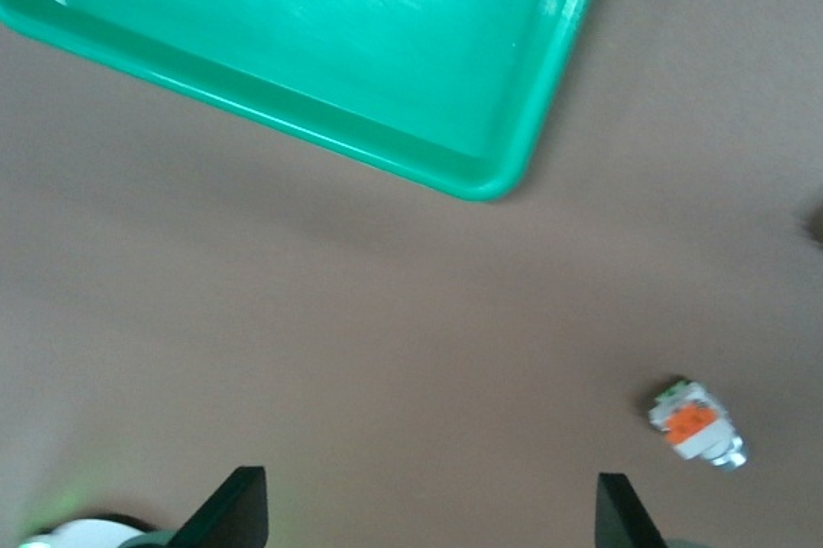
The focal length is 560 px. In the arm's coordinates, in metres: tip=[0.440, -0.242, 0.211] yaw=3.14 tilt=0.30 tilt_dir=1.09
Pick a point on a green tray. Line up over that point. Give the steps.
Green tray: at (410, 55)
Where the gripper would land: (497, 271)
Gap right in the picture: about -0.048 m
Gap up in the picture: about 0.132 m
Picture right, in the arm's axes = (cos(yaw), sin(yaw)) = (cos(3.14), sin(3.14)) = (-1.000, 0.002)
Picture up, in the arm's axes = (-sin(yaw), cos(yaw)) = (-0.002, -1.000)
Move = gap right * picture right + gap up * picture up = -0.048 * (-1.000, 0.002) + 0.132 * (-0.002, -1.000) = (0.048, -0.132) m
Target = tip + move = (0.440, -0.242) + (0.048, -0.132) = (0.488, -0.374) m
Distance to move = sqrt(0.048^2 + (-0.132)^2) = 0.140 m
Already lined up (within 0.02 m)? 0.140 >= 0.02, so no
